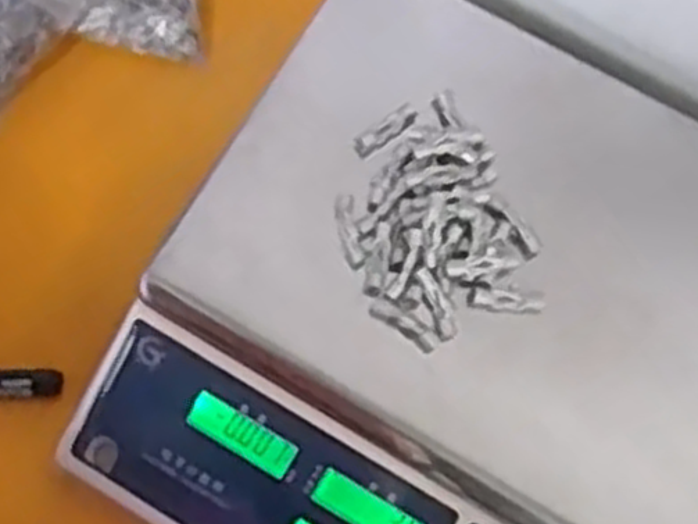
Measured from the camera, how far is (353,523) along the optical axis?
21.19 inches

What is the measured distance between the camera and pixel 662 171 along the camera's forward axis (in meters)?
0.560

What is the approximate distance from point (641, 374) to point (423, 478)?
114 mm

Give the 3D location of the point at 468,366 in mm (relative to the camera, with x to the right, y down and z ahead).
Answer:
(55, 49, 522)

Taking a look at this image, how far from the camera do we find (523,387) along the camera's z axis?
0.522 m

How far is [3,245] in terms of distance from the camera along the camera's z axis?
1.986 ft

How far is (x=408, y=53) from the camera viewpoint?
0.556 m

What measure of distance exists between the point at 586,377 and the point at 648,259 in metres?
0.069

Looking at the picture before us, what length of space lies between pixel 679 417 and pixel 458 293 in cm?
11.7

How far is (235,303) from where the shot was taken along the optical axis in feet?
1.721

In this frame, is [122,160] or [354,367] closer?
[354,367]

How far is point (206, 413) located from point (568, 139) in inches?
9.05

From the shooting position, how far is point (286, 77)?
0.544 metres

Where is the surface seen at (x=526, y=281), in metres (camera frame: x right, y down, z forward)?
(0.085, 0.009, 0.535)

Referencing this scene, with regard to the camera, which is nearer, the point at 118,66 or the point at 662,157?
the point at 662,157

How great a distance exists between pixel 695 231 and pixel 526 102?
4.11 inches

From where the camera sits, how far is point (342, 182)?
536 millimetres

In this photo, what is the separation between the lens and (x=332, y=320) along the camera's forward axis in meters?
0.524

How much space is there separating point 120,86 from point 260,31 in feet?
0.319

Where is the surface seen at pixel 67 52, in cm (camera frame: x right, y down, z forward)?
(-17.4, -13.0, 64.8)
